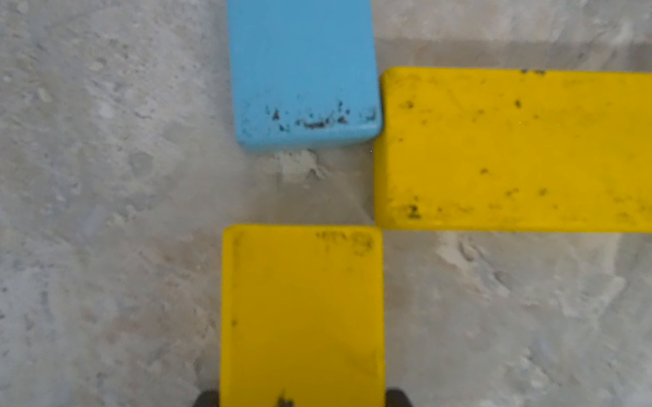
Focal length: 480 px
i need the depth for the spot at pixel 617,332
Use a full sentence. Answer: Relative to the camera, the spot at pixel 617,332 sits at a depth of 11.2 centimetres.
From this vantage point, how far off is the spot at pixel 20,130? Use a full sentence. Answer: The z-distance from the camera to the spot at pixel 20,130 is 10.0 centimetres.
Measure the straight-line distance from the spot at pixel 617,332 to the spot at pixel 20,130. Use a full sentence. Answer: Between the spot at pixel 617,332 and the spot at pixel 20,130, the distance is 13.6 centimetres.
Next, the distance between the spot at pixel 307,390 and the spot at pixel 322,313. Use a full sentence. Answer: The vector from the spot at pixel 307,390 to the spot at pixel 322,313 has a length of 1.3 centimetres.
